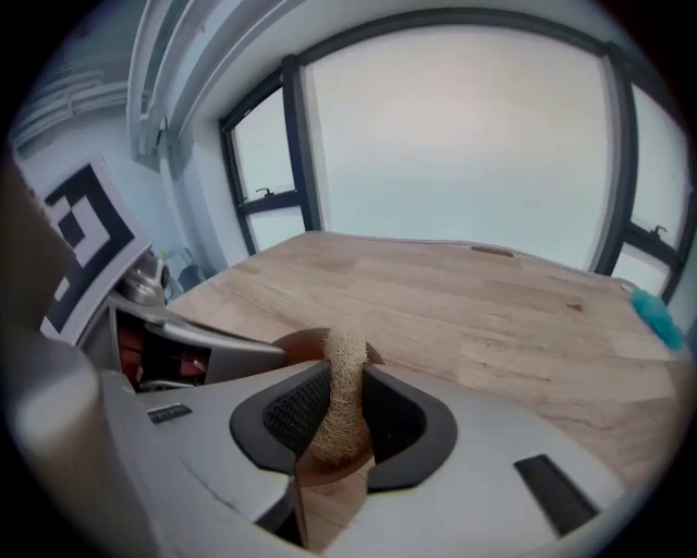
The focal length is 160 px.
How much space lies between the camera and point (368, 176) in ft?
2.409

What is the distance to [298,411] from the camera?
6.7 centimetres

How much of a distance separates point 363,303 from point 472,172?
0.727m

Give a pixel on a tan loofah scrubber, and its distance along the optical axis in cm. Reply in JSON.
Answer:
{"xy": [343, 381], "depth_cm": 9.6}

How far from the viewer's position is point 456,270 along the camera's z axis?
285mm

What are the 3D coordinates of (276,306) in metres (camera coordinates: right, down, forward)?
(-0.121, 0.047, 0.254)

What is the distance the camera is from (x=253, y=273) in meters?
0.376

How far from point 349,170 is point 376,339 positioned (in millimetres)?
858

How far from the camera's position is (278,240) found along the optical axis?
48.77 inches

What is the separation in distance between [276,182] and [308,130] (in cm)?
43.4

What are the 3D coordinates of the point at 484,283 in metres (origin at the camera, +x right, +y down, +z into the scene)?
(0.234, 0.010, 0.239)

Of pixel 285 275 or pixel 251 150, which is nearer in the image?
pixel 285 275

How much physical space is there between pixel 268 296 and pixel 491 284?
0.398m

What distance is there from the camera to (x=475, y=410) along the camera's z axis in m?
0.044

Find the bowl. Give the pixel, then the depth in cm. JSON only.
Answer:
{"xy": [295, 348], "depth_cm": 12.7}

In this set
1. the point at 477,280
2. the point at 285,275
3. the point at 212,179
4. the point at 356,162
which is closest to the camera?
the point at 477,280

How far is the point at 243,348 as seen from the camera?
88 mm

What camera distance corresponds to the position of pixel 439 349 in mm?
157

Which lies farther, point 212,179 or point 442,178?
point 212,179
